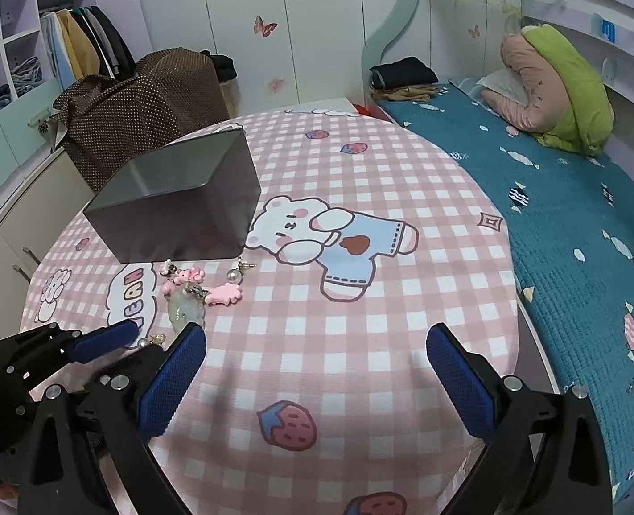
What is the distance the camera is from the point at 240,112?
1.358 metres

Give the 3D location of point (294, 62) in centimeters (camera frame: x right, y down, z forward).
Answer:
(-11.5, -103.0, 118.8)

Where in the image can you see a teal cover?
(560, 208)

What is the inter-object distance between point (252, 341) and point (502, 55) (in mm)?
1619

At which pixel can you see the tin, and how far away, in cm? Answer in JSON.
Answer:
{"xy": [175, 203], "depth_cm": 16.7}

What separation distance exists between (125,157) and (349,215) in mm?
898

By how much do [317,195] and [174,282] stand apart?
5.68 inches

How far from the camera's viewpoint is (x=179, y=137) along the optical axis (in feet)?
2.335

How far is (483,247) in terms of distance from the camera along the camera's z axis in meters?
0.179

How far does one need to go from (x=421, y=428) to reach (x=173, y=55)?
118.7cm

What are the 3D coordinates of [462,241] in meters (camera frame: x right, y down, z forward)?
(0.109, -0.011, 0.185)

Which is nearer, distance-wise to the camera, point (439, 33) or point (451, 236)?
point (451, 236)

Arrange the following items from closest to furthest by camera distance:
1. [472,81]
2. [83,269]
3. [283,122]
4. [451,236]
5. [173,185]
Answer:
[173,185] < [451,236] < [83,269] < [283,122] < [472,81]

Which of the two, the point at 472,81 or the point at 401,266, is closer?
the point at 401,266

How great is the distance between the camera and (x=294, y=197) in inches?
9.76

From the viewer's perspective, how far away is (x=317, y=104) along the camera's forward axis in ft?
4.324

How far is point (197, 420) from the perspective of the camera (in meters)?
0.126

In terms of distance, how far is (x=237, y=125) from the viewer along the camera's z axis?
409 mm

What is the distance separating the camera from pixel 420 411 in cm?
11.6
